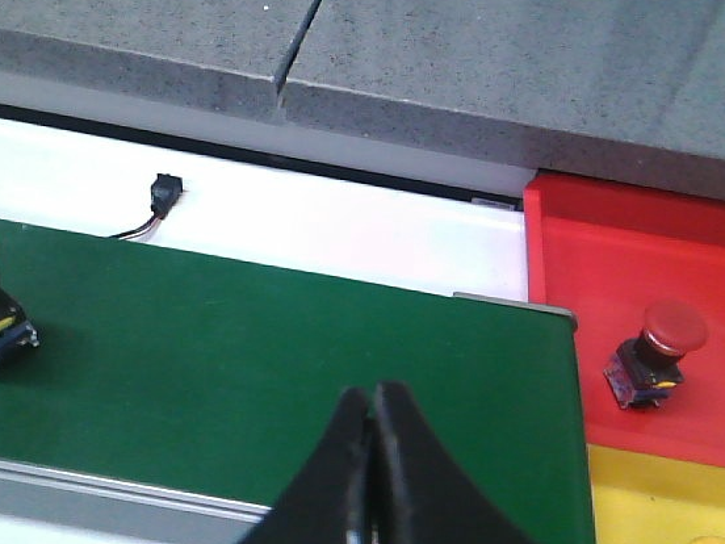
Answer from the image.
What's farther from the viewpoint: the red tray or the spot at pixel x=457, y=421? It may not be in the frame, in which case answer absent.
Farther: the red tray
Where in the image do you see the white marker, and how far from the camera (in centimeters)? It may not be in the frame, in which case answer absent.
absent
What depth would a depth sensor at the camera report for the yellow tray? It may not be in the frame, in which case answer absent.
About 39.4cm.
